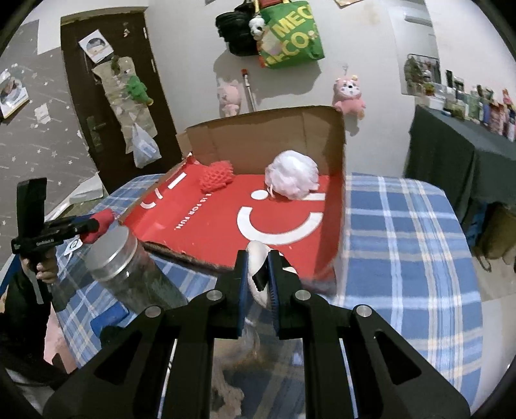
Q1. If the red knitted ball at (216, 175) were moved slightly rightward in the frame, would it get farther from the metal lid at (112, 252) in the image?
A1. yes

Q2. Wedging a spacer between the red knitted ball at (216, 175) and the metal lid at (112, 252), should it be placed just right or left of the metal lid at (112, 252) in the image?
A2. right

